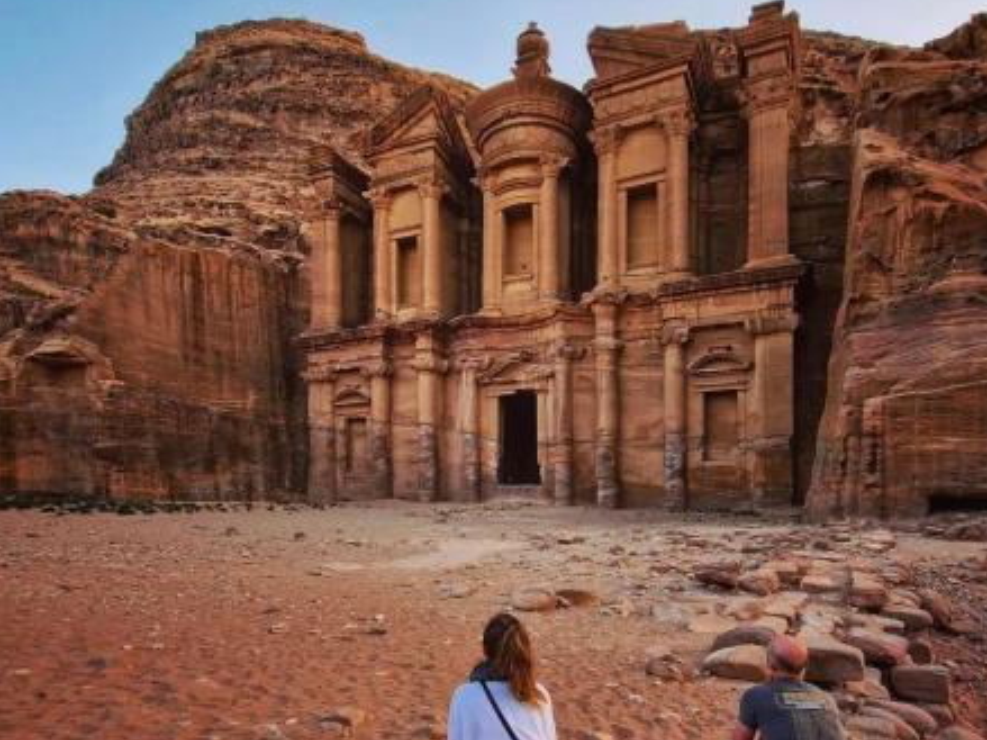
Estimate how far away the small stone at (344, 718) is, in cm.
382.8
